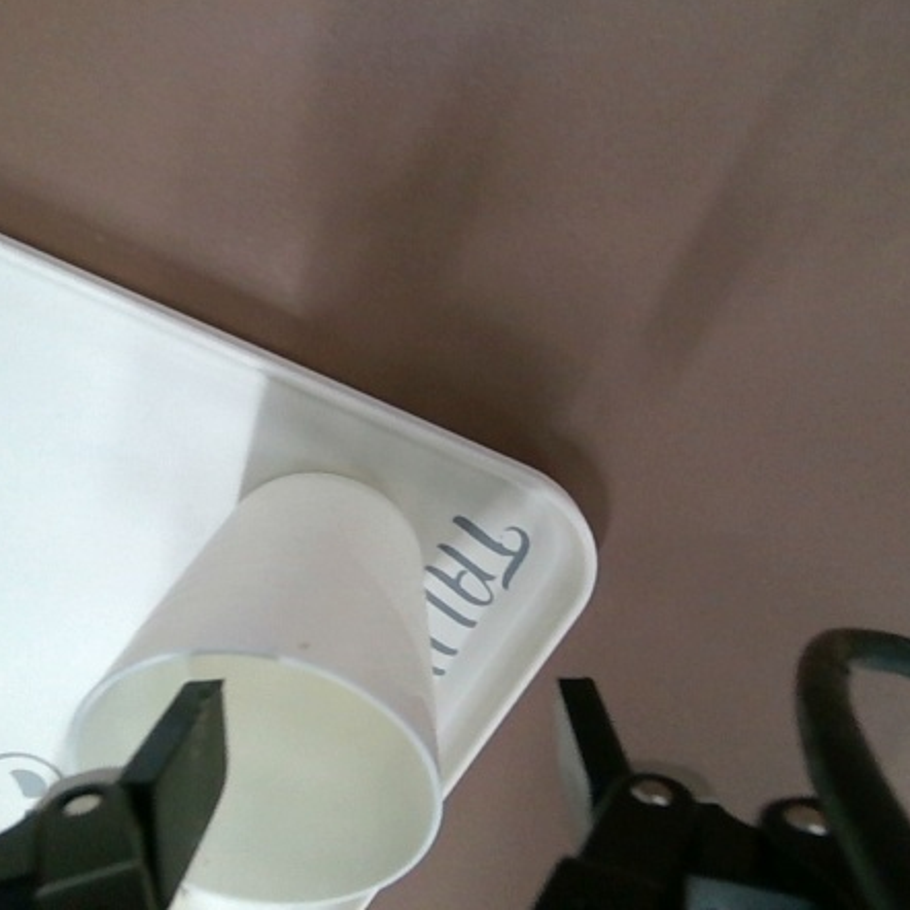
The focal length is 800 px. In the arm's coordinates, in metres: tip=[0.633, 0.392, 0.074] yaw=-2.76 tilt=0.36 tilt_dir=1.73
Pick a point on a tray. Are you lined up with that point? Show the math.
Tray: at (17, 441)
Going straight down, the gripper lands at: (409, 582)
Offset right in the picture ≈ -0.111 m
Offset up in the picture ≈ 0.023 m
Picture right, in the arm's axes = (cos(yaw), sin(yaw)) = (cos(-2.76), sin(-2.76)) = (-0.928, -0.372)
Picture up, in the arm's axes = (-sin(yaw), cos(yaw)) = (0.372, -0.928)
Move = offset right × picture right + offset up × picture up = -0.111 × (-0.928, -0.372) + 0.023 × (0.372, -0.928) = (0.112, 0.020) m
Target = tip + move = (0.633, 0.392) + (0.112, 0.020) = (0.745, 0.412) m
Distance to move = √(0.112² + 0.020²) = 0.114 m
Lined up (within 0.02 m)? 0.114 ≥ 0.02, so no
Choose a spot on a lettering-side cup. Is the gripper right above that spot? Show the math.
Lettering-side cup: at (297, 606)
Going straight down, the gripper lands at: (409, 582)
Offset right in the picture ≈ -0.017 m
Offset up in the picture ≈ 0.024 m (as if seen from straight overhead; perspective puts the point's pixel below the landing spot)
Picture right, in the arm's axes = (cos(yaw), sin(yaw)) = (cos(-2.76), sin(-2.76)) = (-0.928, -0.372)
Picture up, in the arm's axes = (-sin(yaw), cos(yaw)) = (0.372, -0.928)
Move = offset right × picture right + offset up × picture up = -0.017 × (-0.928, -0.372) + 0.024 × (0.372, -0.928) = (0.025, -0.016) m
Target = tip + move = (0.633, 0.392) + (0.025, -0.016) = (0.658, 0.376) m
Distance to move = √(0.025² + (-0.016)²) = 0.030 m
Lined up (within 0.02 m)? 0.030 ≥ 0.02, so no
